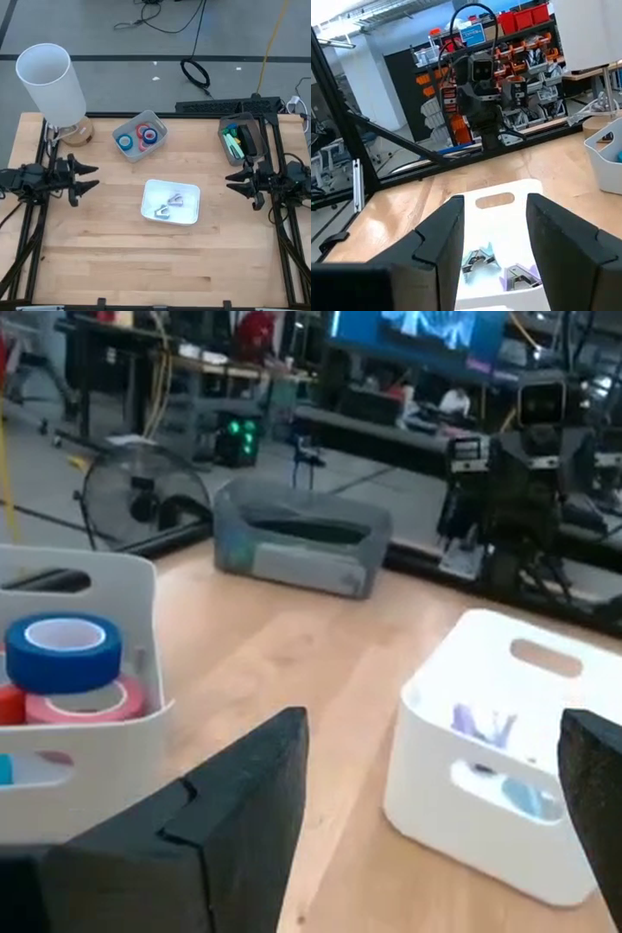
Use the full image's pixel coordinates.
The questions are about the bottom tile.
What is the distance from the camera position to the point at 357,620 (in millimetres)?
580

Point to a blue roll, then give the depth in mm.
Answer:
(63, 646), 353 mm

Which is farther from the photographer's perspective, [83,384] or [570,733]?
[83,384]

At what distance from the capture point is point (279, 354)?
430.3cm

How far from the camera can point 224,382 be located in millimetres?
4358

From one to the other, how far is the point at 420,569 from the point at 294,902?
0.542 metres

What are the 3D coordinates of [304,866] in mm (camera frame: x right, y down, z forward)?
(-3, 126, 288)

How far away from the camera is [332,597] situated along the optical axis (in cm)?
62.7

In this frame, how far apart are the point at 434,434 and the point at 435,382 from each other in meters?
0.263

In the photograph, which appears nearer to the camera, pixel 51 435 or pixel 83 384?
pixel 83 384

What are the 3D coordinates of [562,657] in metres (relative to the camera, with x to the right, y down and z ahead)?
(0.205, 0.029, 0.436)

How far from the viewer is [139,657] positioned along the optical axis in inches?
14.93

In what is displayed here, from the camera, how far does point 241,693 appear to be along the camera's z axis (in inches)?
16.68

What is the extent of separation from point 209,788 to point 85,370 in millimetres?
4812

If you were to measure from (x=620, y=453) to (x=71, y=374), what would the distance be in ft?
14.868

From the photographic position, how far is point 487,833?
287mm

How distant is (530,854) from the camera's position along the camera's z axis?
278 mm

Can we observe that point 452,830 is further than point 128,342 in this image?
No
